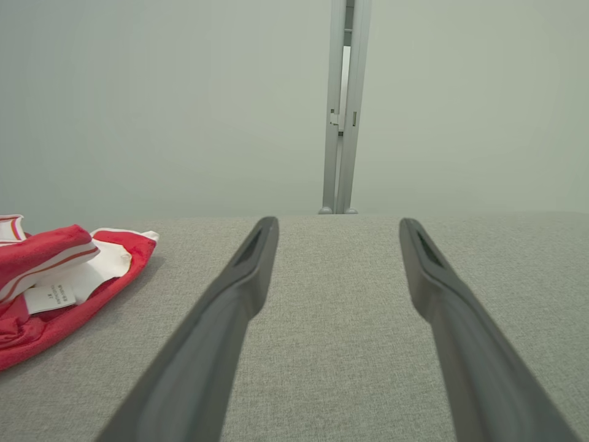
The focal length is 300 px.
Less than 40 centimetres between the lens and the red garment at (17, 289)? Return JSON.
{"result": true}
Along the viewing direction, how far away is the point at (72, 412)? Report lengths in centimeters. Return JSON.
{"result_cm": 22.2}
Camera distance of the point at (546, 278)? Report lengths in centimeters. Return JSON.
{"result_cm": 33.3}
